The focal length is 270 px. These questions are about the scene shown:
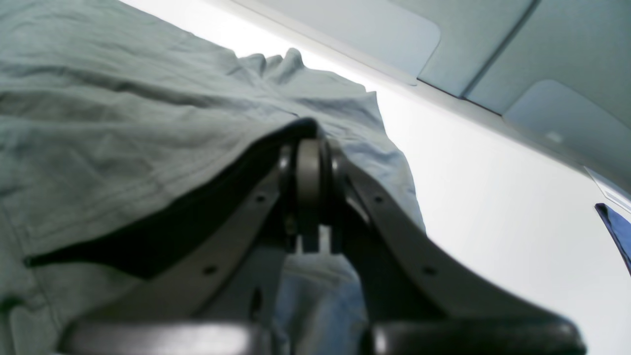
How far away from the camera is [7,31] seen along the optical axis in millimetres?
238

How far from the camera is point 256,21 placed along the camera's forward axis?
0.471 metres

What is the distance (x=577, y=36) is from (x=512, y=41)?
10.4 cm

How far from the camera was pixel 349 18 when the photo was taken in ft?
1.749

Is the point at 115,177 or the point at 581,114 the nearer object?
the point at 115,177

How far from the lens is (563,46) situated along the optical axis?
1.610ft

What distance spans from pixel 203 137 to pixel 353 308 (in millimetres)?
169

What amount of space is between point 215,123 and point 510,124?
24.21 inches

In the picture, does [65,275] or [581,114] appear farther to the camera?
[581,114]

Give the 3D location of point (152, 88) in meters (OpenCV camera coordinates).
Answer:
(-0.151, -0.082, 0.247)

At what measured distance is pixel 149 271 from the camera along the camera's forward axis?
139mm

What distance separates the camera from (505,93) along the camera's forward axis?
0.560m

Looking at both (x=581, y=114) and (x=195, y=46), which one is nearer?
(x=195, y=46)

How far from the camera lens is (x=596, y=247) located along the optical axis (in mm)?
337

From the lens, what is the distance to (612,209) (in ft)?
1.456

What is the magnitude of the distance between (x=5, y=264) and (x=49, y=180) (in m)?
0.054

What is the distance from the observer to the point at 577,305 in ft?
0.817

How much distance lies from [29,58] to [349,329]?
1.078 feet

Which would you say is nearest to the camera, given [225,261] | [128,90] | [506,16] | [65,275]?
[225,261]

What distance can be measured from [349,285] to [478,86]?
1.870 feet

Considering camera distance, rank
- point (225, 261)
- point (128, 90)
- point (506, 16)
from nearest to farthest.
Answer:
point (225, 261), point (128, 90), point (506, 16)

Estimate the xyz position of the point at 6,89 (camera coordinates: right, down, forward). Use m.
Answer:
(-0.227, -0.065, 0.193)

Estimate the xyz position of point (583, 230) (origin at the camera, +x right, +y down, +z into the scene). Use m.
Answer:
(0.359, 0.070, 0.357)
